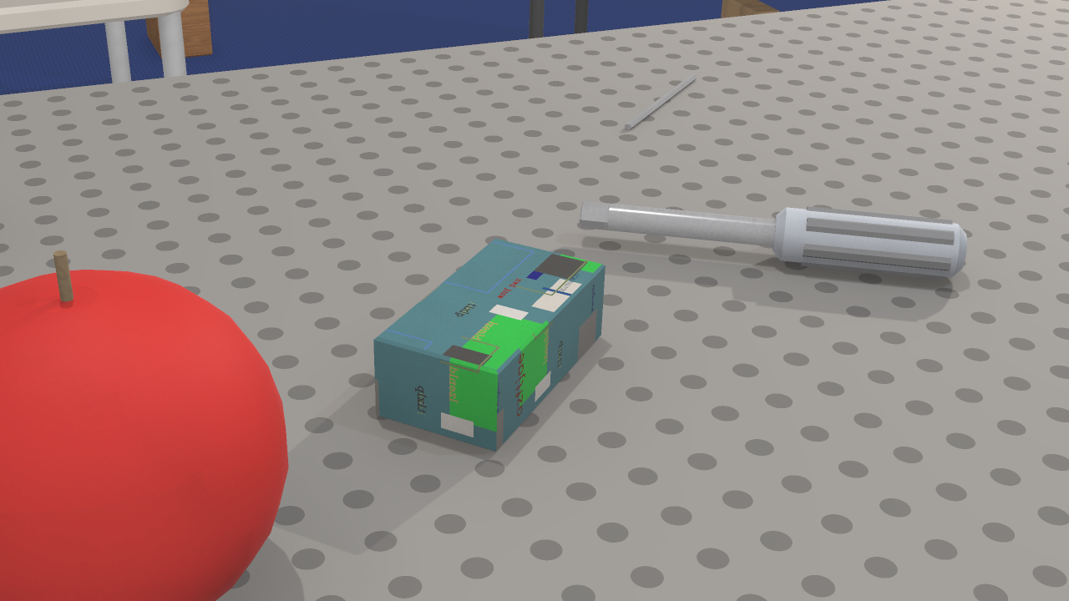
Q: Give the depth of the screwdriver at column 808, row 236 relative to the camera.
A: 44.9 cm
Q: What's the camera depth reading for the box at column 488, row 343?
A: 35.7 cm
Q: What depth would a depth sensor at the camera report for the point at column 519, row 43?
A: 66.9 cm
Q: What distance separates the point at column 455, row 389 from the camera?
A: 35.3 cm
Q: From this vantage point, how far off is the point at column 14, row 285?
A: 27.7 cm
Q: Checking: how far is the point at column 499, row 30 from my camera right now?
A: 305.3 cm
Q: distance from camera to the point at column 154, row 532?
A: 25.3 cm
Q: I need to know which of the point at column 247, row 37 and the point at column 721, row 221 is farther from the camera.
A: the point at column 247, row 37
